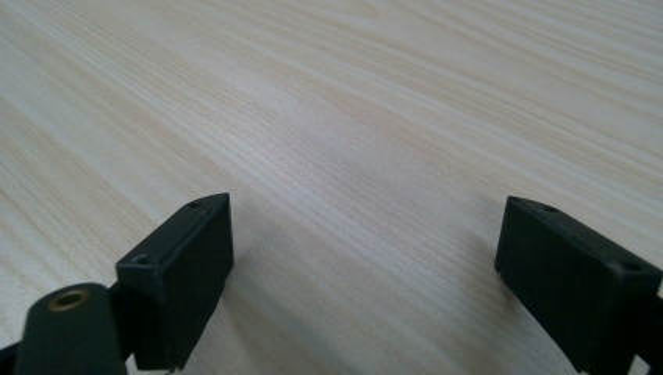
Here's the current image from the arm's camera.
Of the surface at (50, 71) and the surface at (266, 235), which sits deeper in the scene? Use a full sentence.
Of the surface at (50, 71) and the surface at (266, 235), the one with the larger depth is the surface at (50, 71).

Range to the surface at (544, 224)? (in m) Use a full sentence.
The surface at (544, 224) is at a depth of 0.072m.

what is distance of the surface at (437, 242) to the camera
(in m) Use a full sentence.
The camera is separated from the surface at (437, 242) by 0.108m.

